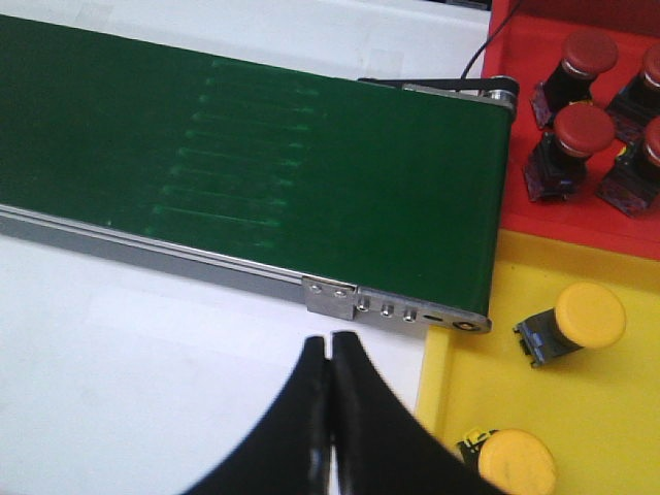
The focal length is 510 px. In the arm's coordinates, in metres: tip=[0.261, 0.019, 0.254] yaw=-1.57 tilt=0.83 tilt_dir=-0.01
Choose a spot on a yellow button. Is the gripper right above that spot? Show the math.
Yellow button: at (590, 315)
Where the gripper would land: (338, 454)
Error right in the picture: about 0.140 m
Error up in the picture: about 0.063 m
Picture right, in the arm's axes = (cos(yaw), sin(yaw)) = (cos(-1.57), sin(-1.57)) = (0.001, -1.000)
Picture up, in the arm's axes = (-sin(yaw), cos(yaw)) = (1.000, 0.001)
Move = error right * picture right + error up * picture up = 0.140 * (0.001, -1.000) + 0.063 * (1.000, 0.001) = (0.063, -0.140) m
Target = tip + move = (0.261, 0.019) + (0.063, -0.140) = (0.324, -0.121) m
Length of the move = sqrt(0.063^2 + (-0.140)^2) = 0.154 m
Lined up (within 0.02 m)? 0.154 >= 0.02, so no
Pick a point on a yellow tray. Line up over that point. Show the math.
Yellow tray: at (590, 402)
Where the gripper would land: (338, 454)
Error right in the picture: about 0.166 m
Error up in the picture: about 0.028 m
Picture right, in the arm's axes = (cos(yaw), sin(yaw)) = (cos(-1.57), sin(-1.57)) = (0.001, -1.000)
Picture up, in the arm's axes = (-sin(yaw), cos(yaw)) = (1.000, 0.001)
Move = error right * picture right + error up * picture up = 0.166 * (0.001, -1.000) + 0.028 * (1.000, 0.001) = (0.028, -0.166) m
Target = tip + move = (0.261, 0.019) + (0.028, -0.166) = (0.289, -0.147) m
Length of the move = sqrt(0.028^2 + (-0.166)^2) = 0.168 m
Lined up to begin with (within 0.02 m)? 0.168 >= 0.02, so no
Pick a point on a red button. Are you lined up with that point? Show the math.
Red button: at (590, 51)
Where the gripper would land: (338, 454)
Error right in the picture: about 0.183 m
Error up in the picture: about 0.252 m
Picture right, in the arm's axes = (cos(yaw), sin(yaw)) = (cos(-1.57), sin(-1.57)) = (0.001, -1.000)
Picture up, in the arm's axes = (-sin(yaw), cos(yaw)) = (1.000, 0.001)
Move = error right * picture right + error up * picture up = 0.183 * (0.001, -1.000) + 0.252 * (1.000, 0.001) = (0.252, -0.183) m
Target = tip + move = (0.261, 0.019) + (0.252, -0.183) = (0.513, -0.164) m
Length of the move = sqrt(0.252^2 + (-0.183)^2) = 0.311 m
Lined up (within 0.02 m)? 0.311 >= 0.02, so no
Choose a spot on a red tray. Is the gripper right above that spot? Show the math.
Red tray: at (526, 52)
Where the gripper would land: (338, 454)
Error right in the picture: about 0.177 m
Error up in the picture: about 0.328 m
Picture right, in the arm's axes = (cos(yaw), sin(yaw)) = (cos(-1.57), sin(-1.57)) = (0.001, -1.000)
Picture up, in the arm's axes = (-sin(yaw), cos(yaw)) = (1.000, 0.001)
Move = error right * picture right + error up * picture up = 0.177 * (0.001, -1.000) + 0.328 * (1.000, 0.001) = (0.328, -0.177) m
Target = tip + move = (0.261, 0.019) + (0.328, -0.177) = (0.589, -0.158) m
Length of the move = sqrt(0.328^2 + (-0.177)^2) = 0.373 m
Lined up (within 0.02 m)? 0.373 >= 0.02, so no
